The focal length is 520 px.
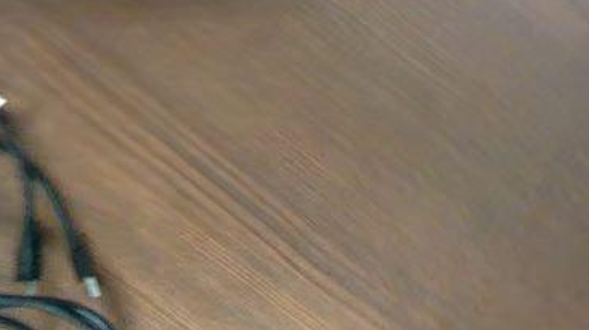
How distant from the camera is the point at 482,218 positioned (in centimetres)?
37.9

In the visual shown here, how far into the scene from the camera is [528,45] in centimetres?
42.3

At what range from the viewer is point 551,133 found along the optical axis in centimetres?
40.8

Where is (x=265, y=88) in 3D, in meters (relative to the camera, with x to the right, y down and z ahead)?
(-0.021, -0.052, 0.367)

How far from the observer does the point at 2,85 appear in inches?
12.99

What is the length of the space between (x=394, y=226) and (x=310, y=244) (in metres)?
0.061

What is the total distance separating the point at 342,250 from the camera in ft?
1.152

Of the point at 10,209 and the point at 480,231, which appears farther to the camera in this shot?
the point at 480,231

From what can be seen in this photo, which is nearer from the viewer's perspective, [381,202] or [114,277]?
[114,277]

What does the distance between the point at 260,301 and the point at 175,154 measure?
11.2cm

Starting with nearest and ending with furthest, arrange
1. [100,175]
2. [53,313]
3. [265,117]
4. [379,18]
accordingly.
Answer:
[53,313], [100,175], [265,117], [379,18]

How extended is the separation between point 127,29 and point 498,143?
0.913 feet

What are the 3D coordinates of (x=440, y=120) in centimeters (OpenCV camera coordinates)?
(10.7, -3.2, 39.0)

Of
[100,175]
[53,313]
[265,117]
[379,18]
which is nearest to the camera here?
[53,313]

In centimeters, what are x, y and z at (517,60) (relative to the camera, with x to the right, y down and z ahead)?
(17.3, -8.1, 41.7)

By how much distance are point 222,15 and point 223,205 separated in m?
0.136

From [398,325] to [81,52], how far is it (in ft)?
0.920

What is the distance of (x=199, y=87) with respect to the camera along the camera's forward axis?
35.8 cm

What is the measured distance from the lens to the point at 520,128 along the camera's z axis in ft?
1.324

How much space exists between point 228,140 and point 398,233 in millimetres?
134

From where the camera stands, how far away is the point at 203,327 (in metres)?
0.320

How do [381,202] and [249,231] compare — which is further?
[381,202]

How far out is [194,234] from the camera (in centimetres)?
33.3
